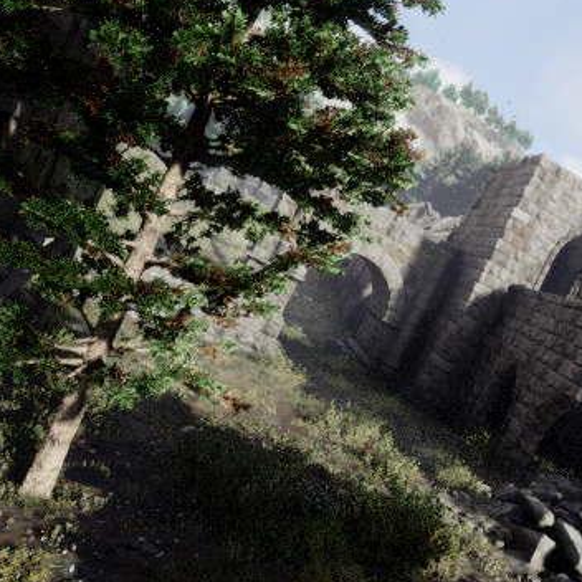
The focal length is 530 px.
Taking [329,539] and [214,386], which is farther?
[329,539]

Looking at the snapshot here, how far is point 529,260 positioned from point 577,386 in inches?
260

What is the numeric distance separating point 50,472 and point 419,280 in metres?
14.9

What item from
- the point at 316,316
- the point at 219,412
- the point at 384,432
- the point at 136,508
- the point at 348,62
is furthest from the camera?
the point at 316,316

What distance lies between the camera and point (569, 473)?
1397 cm

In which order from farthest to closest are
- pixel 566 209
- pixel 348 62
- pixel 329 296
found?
pixel 329 296 > pixel 566 209 > pixel 348 62

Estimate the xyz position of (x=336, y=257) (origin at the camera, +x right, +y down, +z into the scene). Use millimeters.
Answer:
(612, -442, 6627)

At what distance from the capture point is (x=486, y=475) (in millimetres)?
13144

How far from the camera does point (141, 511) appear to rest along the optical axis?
814cm

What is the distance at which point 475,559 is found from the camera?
897cm

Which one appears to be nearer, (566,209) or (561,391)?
(561,391)

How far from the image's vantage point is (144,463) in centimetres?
976

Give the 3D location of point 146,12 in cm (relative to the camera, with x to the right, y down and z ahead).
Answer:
(-144, -288, 553)

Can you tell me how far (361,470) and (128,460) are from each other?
4558mm

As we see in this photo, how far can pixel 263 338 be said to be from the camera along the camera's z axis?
1909 cm

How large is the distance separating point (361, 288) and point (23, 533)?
76.6 ft

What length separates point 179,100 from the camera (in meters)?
56.0

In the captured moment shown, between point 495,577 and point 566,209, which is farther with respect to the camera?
point 566,209

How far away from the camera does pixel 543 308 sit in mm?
14846

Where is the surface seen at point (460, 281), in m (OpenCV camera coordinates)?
(6.41, -0.35, 19.04)

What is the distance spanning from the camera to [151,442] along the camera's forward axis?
10.4 metres

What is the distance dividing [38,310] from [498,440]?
12295 millimetres

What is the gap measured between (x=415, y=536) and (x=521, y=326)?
8.88m
